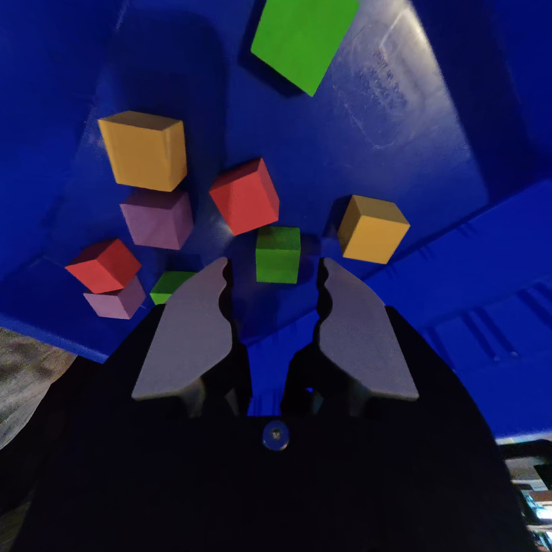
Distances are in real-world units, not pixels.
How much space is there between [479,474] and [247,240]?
139mm

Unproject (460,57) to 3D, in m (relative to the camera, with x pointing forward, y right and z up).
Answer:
(0.093, 0.074, 0.087)

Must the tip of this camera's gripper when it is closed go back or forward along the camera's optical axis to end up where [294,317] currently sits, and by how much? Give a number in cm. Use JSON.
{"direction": "forward", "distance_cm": 6.1}

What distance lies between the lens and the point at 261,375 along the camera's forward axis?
0.673ft

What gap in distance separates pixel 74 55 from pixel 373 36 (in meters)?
0.112

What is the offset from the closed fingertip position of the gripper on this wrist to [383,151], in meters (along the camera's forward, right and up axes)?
(-0.029, 0.054, 0.054)

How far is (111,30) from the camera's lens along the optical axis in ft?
0.297

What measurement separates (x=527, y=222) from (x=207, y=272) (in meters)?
0.160

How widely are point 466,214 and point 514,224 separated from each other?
0.85 inches

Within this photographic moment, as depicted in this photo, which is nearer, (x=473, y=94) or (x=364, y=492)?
(x=364, y=492)

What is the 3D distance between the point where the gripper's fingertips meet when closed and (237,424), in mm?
102

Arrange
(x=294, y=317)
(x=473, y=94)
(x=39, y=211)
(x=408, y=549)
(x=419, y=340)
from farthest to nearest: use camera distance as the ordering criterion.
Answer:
(x=294, y=317) > (x=39, y=211) > (x=473, y=94) > (x=419, y=340) > (x=408, y=549)

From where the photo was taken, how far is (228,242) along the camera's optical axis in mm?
157

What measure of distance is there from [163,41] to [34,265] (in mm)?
172

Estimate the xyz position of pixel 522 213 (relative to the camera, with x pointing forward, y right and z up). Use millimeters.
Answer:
(118, 126, 32)

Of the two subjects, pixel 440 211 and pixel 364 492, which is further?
pixel 440 211

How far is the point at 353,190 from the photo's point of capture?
130mm

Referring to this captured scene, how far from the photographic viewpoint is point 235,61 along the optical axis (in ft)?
0.317

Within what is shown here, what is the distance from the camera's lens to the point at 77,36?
0.264 ft

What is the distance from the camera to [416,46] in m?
0.091

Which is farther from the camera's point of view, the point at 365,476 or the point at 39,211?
the point at 39,211

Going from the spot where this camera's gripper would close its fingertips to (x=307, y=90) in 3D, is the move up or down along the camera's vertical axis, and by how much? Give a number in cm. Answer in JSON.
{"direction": "up", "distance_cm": 5.7}

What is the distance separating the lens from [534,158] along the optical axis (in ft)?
0.374

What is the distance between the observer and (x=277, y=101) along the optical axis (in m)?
0.105

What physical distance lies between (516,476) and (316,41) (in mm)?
2026

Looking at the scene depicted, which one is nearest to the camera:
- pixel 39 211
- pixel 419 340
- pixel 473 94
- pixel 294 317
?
pixel 419 340

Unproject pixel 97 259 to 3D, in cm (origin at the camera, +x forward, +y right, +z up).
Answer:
(14.0, -10.8, 1.0)
